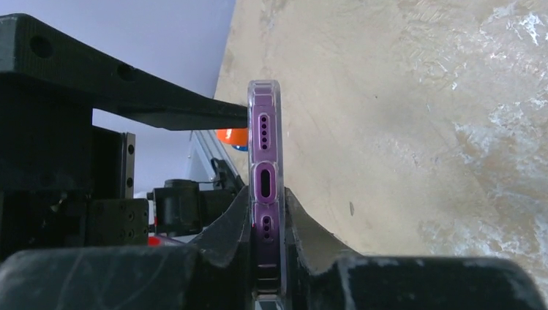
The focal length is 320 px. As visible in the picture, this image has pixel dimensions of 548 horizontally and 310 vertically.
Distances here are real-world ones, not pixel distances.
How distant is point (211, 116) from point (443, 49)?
0.20 m

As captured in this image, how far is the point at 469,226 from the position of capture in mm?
232

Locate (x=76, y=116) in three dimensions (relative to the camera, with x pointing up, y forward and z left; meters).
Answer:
(0.017, 0.139, 0.088)

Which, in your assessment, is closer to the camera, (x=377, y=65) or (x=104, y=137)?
(x=104, y=137)

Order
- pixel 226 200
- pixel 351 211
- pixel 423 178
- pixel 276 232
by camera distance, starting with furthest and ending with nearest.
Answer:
pixel 226 200 > pixel 351 211 > pixel 423 178 > pixel 276 232

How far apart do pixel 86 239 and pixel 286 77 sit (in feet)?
1.13

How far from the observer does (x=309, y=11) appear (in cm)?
39.6

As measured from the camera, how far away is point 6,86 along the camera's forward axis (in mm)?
111

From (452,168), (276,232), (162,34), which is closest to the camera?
(276,232)

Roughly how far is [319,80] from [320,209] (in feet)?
0.51

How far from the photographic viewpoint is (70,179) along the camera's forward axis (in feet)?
0.45

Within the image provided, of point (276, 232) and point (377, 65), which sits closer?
point (276, 232)

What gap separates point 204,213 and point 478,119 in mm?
404

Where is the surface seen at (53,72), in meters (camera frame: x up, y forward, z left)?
(0.030, 0.114, 0.081)

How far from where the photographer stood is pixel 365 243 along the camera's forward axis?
1.047ft

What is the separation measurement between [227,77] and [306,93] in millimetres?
267

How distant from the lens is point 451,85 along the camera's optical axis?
0.24 m

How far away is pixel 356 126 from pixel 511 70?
142 millimetres

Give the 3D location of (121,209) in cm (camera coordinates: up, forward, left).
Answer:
(-3.0, 17.1, 8.3)

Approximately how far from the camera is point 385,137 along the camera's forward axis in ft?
0.97

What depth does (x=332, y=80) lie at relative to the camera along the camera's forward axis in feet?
1.18

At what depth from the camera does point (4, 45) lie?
105 mm
